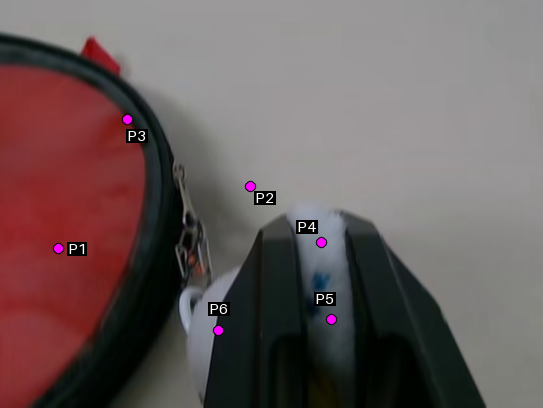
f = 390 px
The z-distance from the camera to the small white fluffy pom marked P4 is 7.5 centimetres.
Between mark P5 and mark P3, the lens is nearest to mark P5.
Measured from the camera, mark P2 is 13.6 centimetres away.
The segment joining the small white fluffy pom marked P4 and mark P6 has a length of 2.6 centimetres.
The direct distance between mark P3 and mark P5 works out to 10.1 centimetres.
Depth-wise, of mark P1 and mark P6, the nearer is mark P6.
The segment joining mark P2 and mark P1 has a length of 6.3 centimetres.
